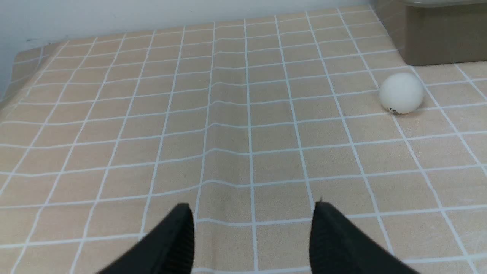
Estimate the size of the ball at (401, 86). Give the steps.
Real span ≈ 3.9 cm
Edges: (401, 72), (401, 113)
Span in the image = 113 − 72 = 41 px
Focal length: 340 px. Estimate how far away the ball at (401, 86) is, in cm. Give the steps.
Depth = focal length × real span / span in the image = 340 × 3.9 / 41 = 32.3 cm
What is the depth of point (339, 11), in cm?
53.1
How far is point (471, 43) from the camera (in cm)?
37.1
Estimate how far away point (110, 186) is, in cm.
32.0
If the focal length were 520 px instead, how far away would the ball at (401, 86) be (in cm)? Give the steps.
Depth = focal length × real span / span in the image = 520 × 3.9 / 41 = 49.5 cm
